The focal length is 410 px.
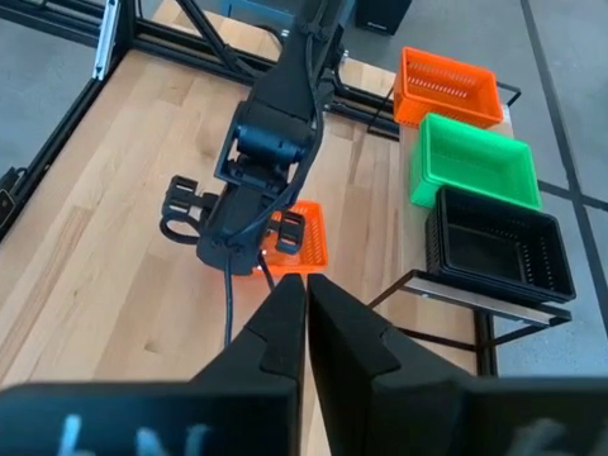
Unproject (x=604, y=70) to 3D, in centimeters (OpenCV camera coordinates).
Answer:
(210.7, -111.1, 303.5)

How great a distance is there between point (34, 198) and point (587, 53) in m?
3.715

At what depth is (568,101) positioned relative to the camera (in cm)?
269.3

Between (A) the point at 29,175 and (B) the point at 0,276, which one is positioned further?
(A) the point at 29,175

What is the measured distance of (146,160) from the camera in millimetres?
664

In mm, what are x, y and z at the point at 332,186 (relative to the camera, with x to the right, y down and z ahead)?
(50, -75, 750)

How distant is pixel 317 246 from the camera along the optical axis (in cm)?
63.5

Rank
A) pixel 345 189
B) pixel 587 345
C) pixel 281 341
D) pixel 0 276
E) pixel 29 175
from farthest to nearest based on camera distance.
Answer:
pixel 587 345, pixel 345 189, pixel 29 175, pixel 0 276, pixel 281 341

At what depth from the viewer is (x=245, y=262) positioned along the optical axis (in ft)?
1.352

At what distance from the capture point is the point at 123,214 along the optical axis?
0.604 m

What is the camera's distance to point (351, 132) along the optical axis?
83.5 cm

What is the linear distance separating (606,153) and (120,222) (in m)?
2.815

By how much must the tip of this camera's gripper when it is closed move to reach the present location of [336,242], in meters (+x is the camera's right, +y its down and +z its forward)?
(0.052, 0.006, 0.581)

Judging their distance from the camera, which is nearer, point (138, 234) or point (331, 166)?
point (138, 234)

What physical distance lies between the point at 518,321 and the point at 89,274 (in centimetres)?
57.1

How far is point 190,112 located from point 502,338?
2.101 ft

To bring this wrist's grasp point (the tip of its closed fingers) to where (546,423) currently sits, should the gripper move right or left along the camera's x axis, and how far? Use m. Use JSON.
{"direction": "right", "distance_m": 0.020}

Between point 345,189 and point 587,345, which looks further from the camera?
point 587,345

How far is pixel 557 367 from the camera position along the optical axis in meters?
1.661

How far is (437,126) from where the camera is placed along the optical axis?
58.1 cm

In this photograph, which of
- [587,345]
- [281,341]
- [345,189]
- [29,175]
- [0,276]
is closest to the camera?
[281,341]

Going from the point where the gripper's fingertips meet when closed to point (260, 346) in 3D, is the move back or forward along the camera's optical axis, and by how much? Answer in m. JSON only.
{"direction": "back", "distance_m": 0.044}

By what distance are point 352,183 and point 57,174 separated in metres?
0.504

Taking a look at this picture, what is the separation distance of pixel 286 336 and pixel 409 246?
0.486 metres

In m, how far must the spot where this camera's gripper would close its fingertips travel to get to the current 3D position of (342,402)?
0.037

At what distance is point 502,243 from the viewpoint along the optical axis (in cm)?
57.9

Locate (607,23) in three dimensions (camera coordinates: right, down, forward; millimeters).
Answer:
(2431, -1649, 3473)
